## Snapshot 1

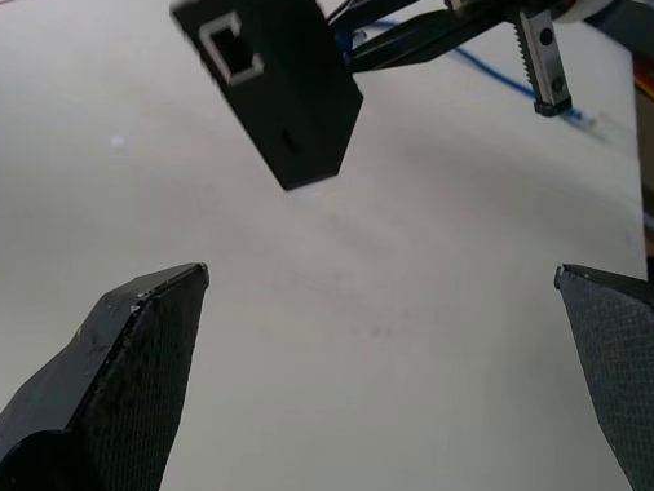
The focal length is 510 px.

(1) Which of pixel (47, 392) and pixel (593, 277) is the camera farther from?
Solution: pixel (593, 277)
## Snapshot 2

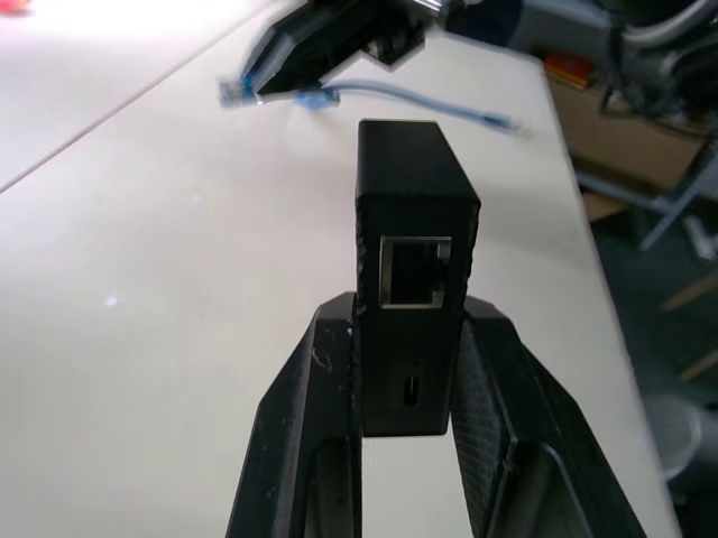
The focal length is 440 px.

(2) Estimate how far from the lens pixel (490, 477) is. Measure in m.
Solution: 0.065m
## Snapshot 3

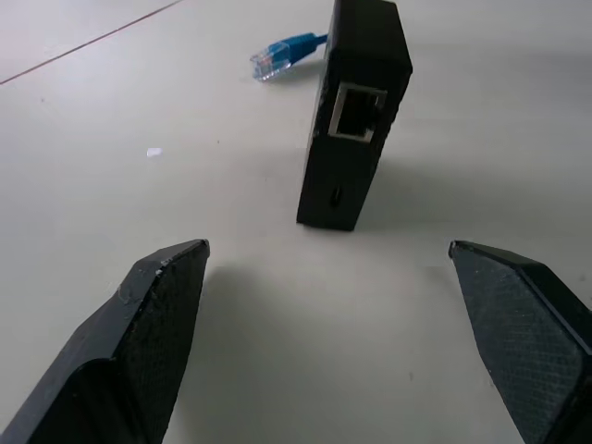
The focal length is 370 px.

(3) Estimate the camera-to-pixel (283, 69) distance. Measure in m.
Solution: 0.187m
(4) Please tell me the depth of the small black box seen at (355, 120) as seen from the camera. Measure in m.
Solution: 0.089m
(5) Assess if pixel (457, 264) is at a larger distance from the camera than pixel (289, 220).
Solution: no
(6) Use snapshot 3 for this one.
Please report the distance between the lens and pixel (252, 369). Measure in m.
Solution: 0.088m
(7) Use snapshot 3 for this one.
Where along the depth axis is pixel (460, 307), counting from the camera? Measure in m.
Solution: 0.100m
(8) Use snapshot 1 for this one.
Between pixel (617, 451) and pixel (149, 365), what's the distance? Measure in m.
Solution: 0.075m
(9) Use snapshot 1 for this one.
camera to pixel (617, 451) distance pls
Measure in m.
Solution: 0.081m
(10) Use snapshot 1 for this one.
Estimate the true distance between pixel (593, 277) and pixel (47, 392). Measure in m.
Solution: 0.086m
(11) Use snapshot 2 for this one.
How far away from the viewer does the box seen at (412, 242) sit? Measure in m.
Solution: 0.078m
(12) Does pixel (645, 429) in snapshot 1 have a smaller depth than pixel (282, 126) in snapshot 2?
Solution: yes
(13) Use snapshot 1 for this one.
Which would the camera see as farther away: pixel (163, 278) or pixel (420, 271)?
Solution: pixel (420, 271)
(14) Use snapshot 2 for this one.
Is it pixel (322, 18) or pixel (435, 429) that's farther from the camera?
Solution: pixel (322, 18)
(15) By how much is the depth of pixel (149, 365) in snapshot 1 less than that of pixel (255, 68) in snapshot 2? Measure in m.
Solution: 0.109m
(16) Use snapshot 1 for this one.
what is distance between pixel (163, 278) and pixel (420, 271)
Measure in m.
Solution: 0.179m
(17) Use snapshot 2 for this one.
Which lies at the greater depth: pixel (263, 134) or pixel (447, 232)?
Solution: pixel (263, 134)
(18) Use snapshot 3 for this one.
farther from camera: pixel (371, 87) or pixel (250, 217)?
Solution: pixel (250, 217)
